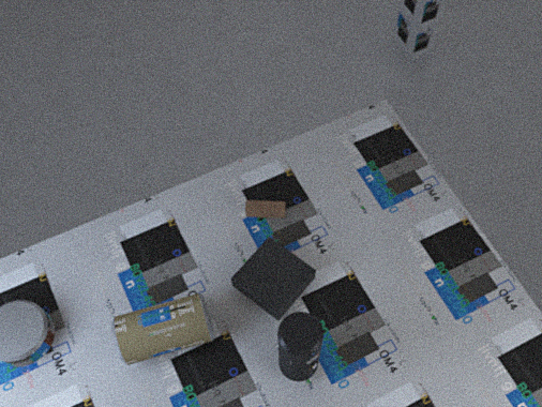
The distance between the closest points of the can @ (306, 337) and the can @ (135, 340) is 8.8 cm.
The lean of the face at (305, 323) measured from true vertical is 90°.
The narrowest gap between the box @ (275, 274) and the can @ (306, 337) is 3.8 cm.
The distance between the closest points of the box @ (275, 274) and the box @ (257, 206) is 4.6 cm.
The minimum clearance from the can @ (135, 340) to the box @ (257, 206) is 15.1 cm.
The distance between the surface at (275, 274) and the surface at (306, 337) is 16.7 cm.
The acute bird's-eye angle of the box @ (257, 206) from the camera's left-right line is 3°.
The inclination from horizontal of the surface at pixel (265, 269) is 0°.
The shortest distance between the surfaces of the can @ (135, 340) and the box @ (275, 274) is 4.5 cm.
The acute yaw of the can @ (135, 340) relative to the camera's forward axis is 76°.
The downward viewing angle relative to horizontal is 60°.
